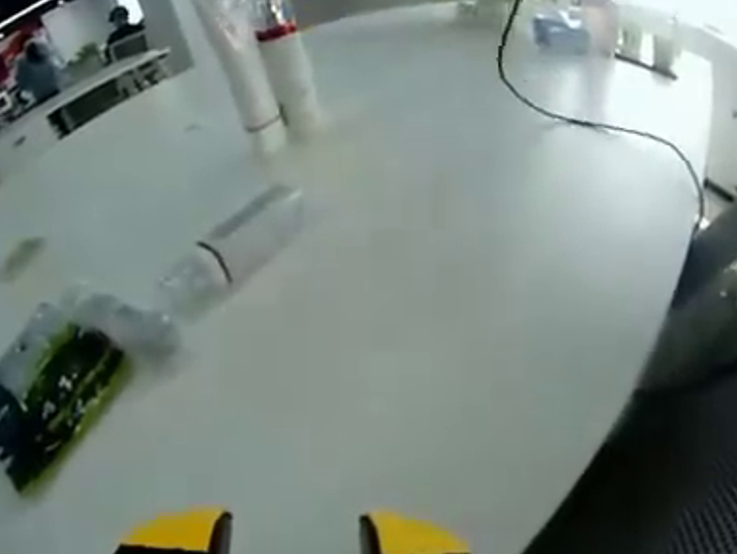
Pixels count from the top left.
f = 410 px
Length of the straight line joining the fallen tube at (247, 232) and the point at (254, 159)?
16.7 cm

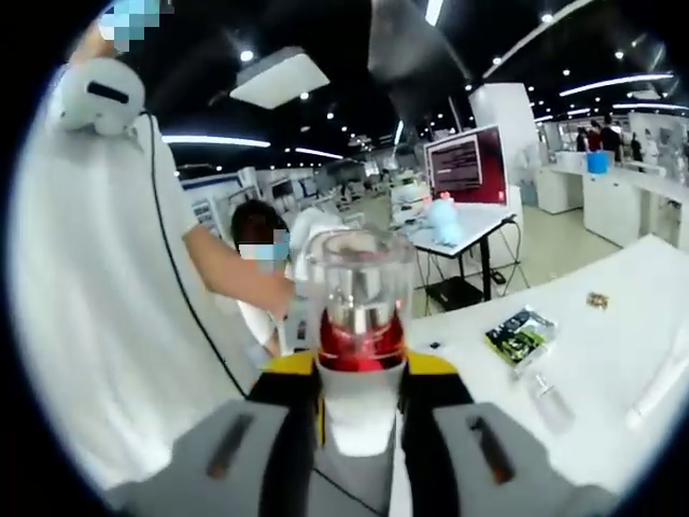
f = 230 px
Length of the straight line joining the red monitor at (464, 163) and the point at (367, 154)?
453.4 cm

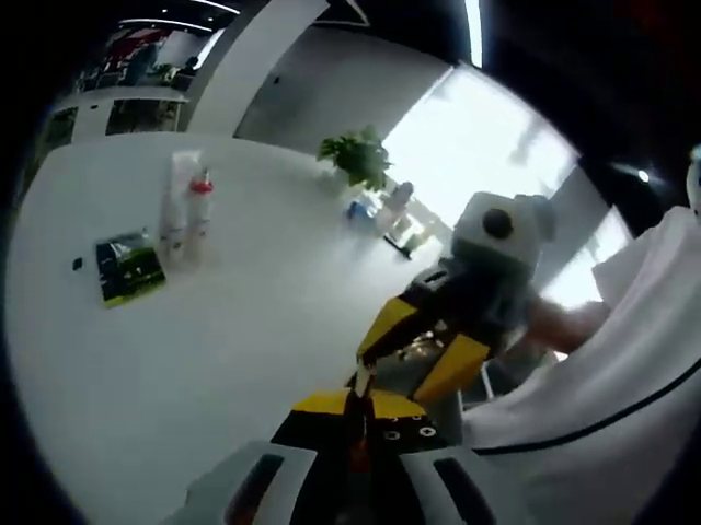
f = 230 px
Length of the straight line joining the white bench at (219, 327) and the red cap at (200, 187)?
22.2 cm

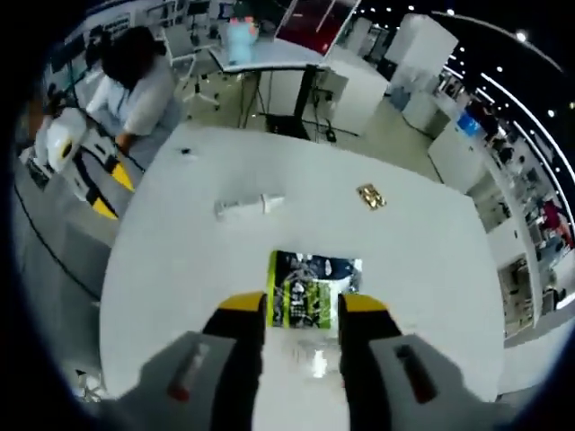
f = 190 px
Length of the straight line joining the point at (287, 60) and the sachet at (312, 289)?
47.5 cm

